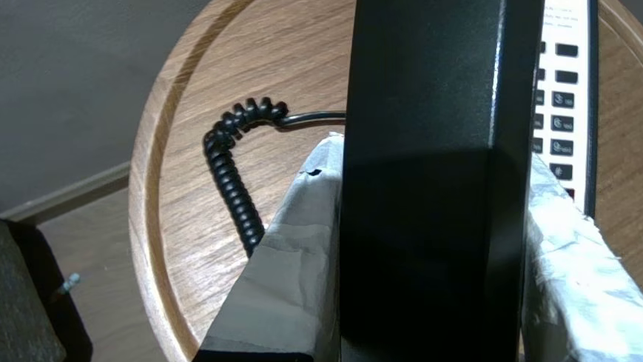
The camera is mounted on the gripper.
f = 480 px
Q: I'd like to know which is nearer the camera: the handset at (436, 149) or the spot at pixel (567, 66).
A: The handset at (436, 149).
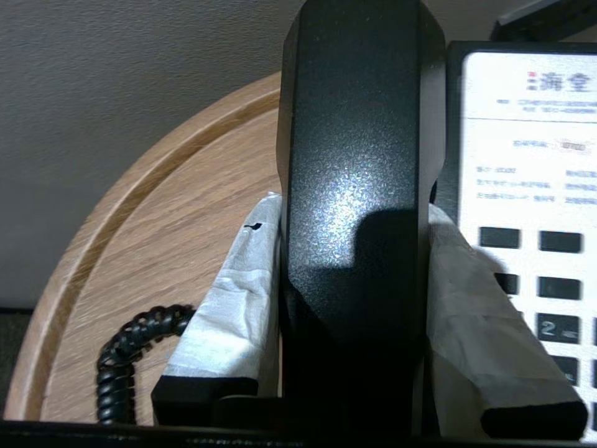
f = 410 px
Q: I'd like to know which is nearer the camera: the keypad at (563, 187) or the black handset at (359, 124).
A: The black handset.
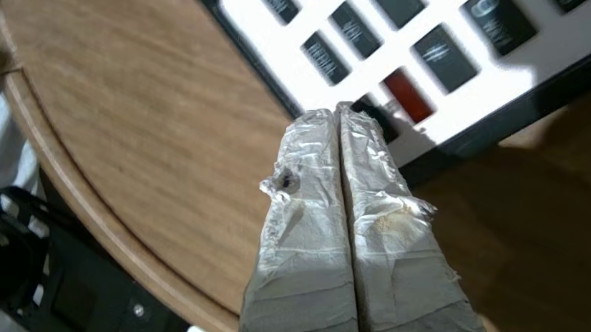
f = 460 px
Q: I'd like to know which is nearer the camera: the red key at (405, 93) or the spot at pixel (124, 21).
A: The red key at (405, 93).
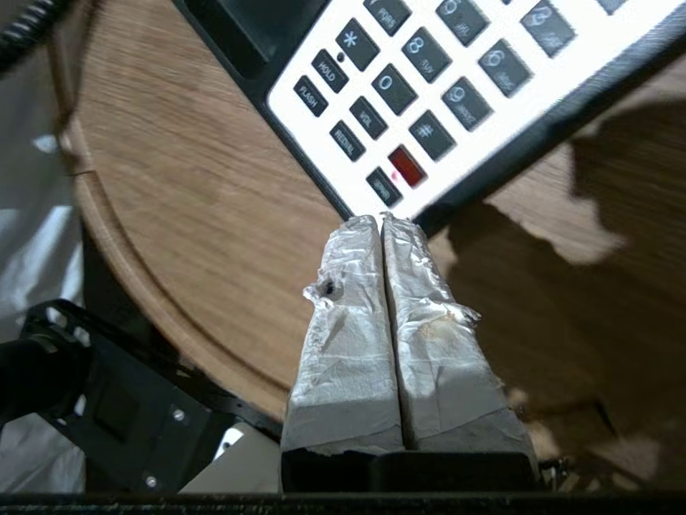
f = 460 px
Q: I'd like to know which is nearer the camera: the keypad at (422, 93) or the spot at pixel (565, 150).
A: The keypad at (422, 93).
